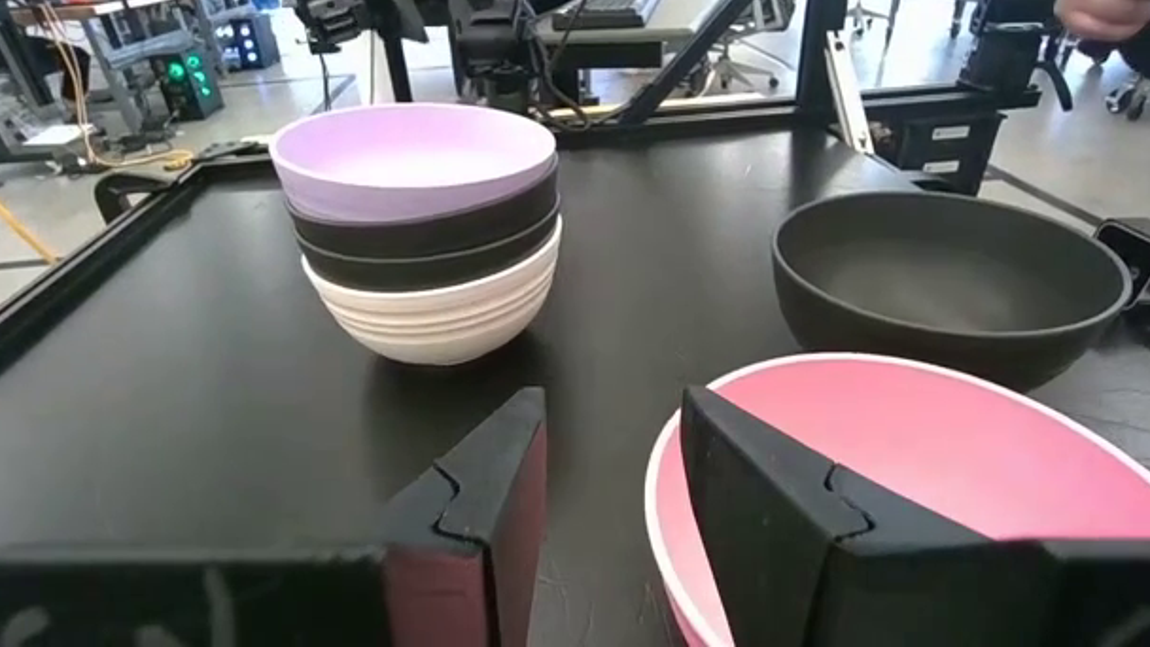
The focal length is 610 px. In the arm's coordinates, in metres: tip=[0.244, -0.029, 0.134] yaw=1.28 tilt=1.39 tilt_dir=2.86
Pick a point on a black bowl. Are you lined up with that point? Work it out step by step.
Black bowl: at (952, 280)
Where the gripper would land if lowered vertically: below the picture
Gap right in the picture ≈ 0.207 m
Gap up in the picture ≈ 0.223 m
Picture right, in the arm's axes = (cos(yaw), sin(yaw)) = (cos(1.28), sin(1.28)) = (0.287, 0.958)
Picture up, in the arm's axes = (-sin(yaw), cos(yaw)) = (-0.958, 0.287)
Move = gap right · picture right + gap up · picture up = 0.207 · (0.287, 0.958) + 0.223 · (-0.958, 0.287) = (-0.154, 0.262) m
Goal = tip + move = (0.244, -0.029) + (-0.154, 0.262) = (0.090, 0.233) m
Length of the move = √((-0.154)² + 0.262²) = 0.304 m
Lined up (within 0.02 m)? 0.304 ≥ 0.02, so no
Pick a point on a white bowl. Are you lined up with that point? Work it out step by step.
White bowl: at (437, 299)
Where the gripper would land if lowered vertically: below the picture
Gap right in the picture ≈ -0.074 m
Gap up in the picture ≈ 0.174 m
Picture right, in the arm's axes = (cos(yaw), sin(yaw)) = (cos(1.28), sin(1.28)) = (0.287, 0.958)
Picture up, in the arm's axes = (-sin(yaw), cos(yaw)) = (-0.958, 0.287)
Move = gap right · picture right + gap up · picture up = -0.074 · (0.287, 0.958) + 0.174 · (-0.958, 0.287) = (-0.188, -0.021) m
Goal = tip + move = (0.244, -0.029) + (-0.188, -0.021) = (0.056, -0.050) m
Length of the move = √((-0.188)² + (-0.021)²) = 0.189 m
Lined up (within 0.02 m)? 0.189 ≥ 0.02, so no
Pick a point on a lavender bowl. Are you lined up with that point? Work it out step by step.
Lavender bowl: at (400, 161)
Where the gripper would land if lowered vertically: below the picture
Gap right in the picture ≈ -0.114 m
Gap up in the picture ≈ 0.296 m
Picture right, in the arm's axes = (cos(yaw), sin(yaw)) = (cos(1.28), sin(1.28)) = (0.287, 0.958)
Picture up, in the arm's axes = (-sin(yaw), cos(yaw)) = (-0.958, 0.287)
Move = gap right · picture right + gap up · picture up = -0.114 · (0.287, 0.958) + 0.296 · (-0.958, 0.287) = (-0.316, -0.024) m
Goal = tip + move = (0.244, -0.029) + (-0.316, -0.024) = (-0.072, -0.053) m
Length of the move = √((-0.316)² + (-0.024)²) = 0.317 m
Lined up (within 0.02 m)? 0.317 ≥ 0.02, so no
